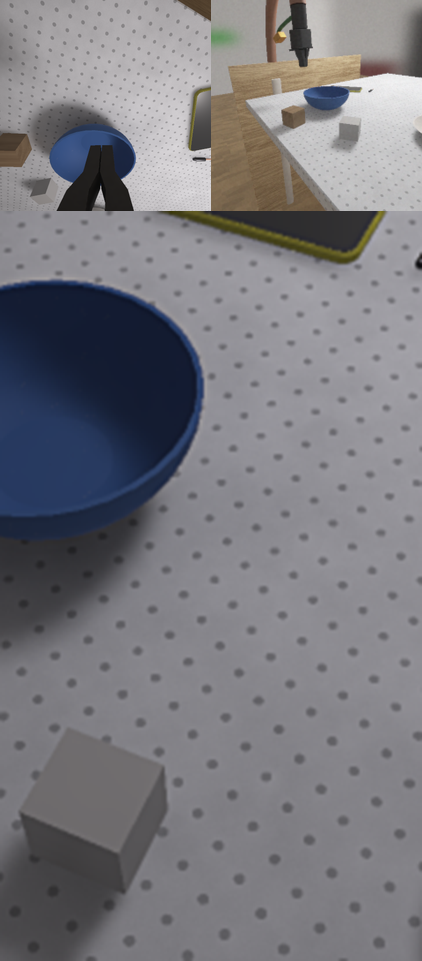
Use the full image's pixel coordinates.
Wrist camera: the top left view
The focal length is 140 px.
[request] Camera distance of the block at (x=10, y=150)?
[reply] 24.3 cm
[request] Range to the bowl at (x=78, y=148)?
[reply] 29.2 cm
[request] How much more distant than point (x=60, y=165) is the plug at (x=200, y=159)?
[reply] 4.2 cm
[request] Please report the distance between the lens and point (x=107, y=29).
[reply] 19.0 cm
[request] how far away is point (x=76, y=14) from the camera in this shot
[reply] 18.3 cm
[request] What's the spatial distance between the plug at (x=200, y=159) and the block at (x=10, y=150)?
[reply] 39.5 cm
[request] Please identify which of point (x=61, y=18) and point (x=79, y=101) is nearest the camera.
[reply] point (x=61, y=18)
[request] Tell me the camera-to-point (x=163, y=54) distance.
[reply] 20.3 cm
